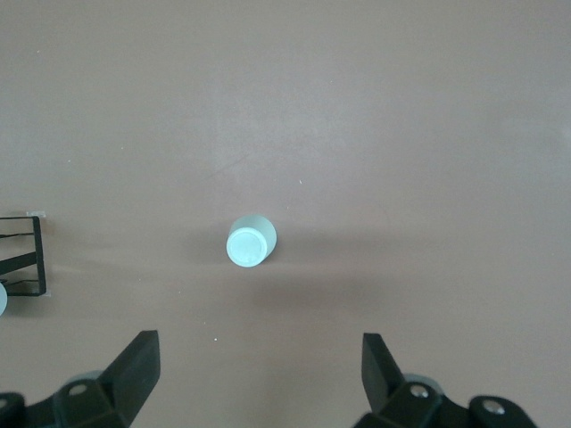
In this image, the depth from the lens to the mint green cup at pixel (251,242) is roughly 0.471 metres.
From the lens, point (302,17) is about 0.519 metres away.
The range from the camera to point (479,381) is 0.580 metres.
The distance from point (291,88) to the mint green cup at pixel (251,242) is 0.247 metres.
